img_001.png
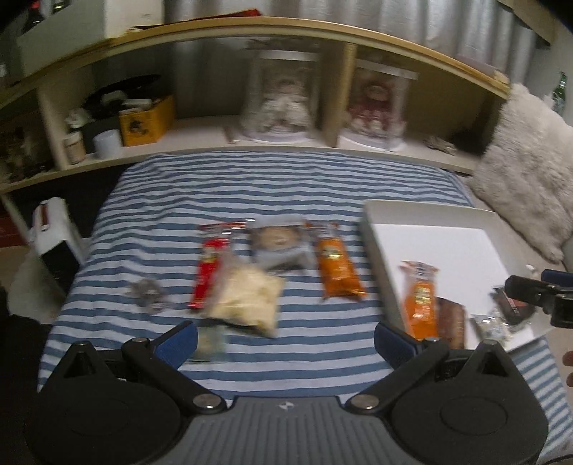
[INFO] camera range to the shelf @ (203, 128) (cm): 62.2
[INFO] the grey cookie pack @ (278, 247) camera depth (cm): 34.5
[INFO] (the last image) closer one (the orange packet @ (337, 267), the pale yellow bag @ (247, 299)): pale yellow bag
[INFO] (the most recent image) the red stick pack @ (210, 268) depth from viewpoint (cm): 30.8
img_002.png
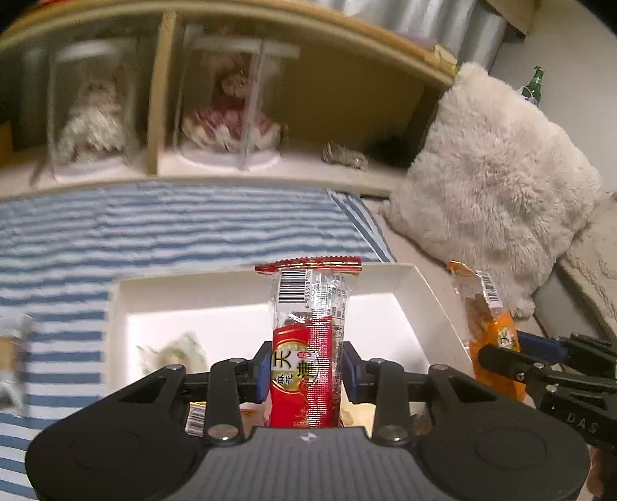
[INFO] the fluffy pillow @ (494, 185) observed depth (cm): 36.3
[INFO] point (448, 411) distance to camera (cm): 6.6
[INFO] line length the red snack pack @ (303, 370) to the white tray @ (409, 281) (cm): 24.9
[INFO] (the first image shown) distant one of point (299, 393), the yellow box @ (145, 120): yellow box @ (145, 120)
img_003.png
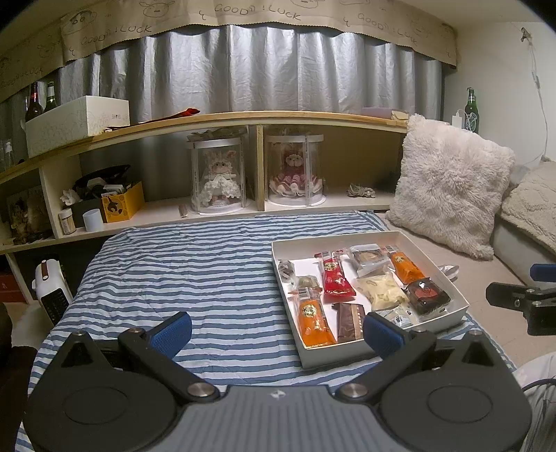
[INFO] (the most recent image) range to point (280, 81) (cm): 84.6
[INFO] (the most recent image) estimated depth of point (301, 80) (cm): 86.6
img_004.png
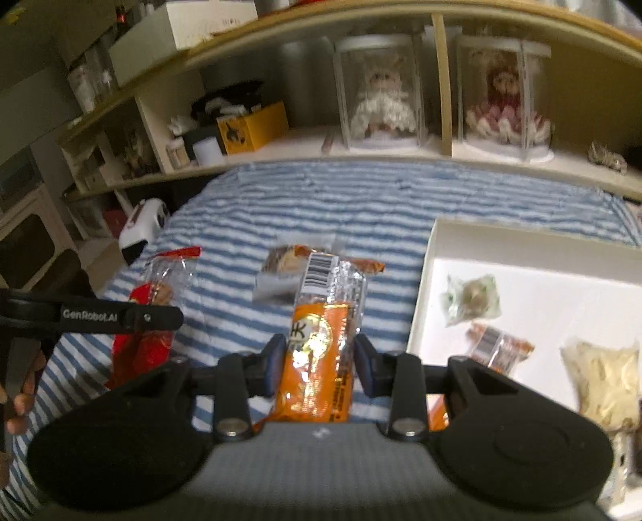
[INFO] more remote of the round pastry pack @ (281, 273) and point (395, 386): round pastry pack @ (281, 273)
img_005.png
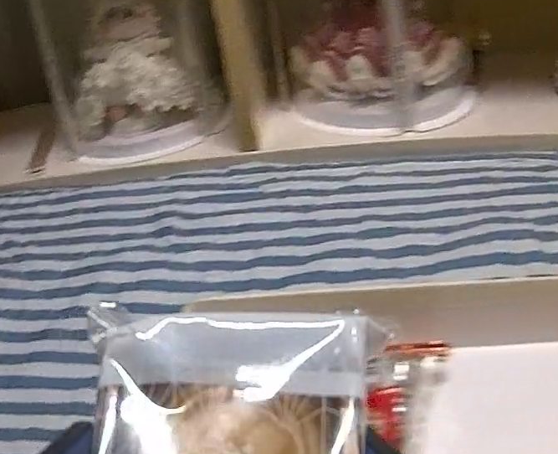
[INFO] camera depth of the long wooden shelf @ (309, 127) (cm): 60.9
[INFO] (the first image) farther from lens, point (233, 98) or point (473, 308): point (233, 98)
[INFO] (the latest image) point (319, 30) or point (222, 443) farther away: point (319, 30)
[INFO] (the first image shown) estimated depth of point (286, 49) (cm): 42.6
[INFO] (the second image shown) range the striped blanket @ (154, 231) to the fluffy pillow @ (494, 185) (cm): 48.7
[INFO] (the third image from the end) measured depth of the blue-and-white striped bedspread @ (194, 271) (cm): 51.7
